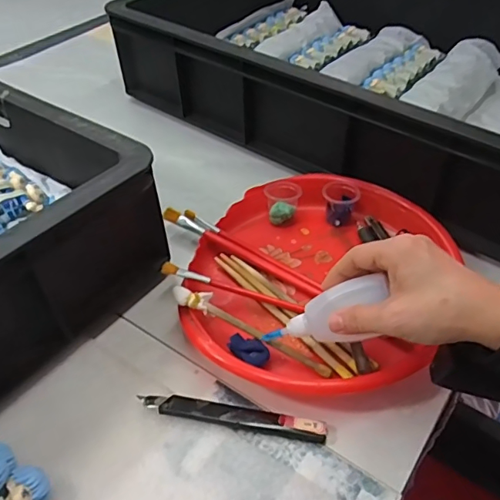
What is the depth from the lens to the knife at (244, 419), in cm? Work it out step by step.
Edge pixels: (139, 399), (328, 433)
Real size across the line of sight ≈ 14.0 cm
Apparent size = √((328 − 139)² + (433 − 399)²) = 192 px
Focal length ≈ 490 px
Distance from the camera = focal length × real size / apparent size = 490 × 14.0 / 192 = 35.7 cm
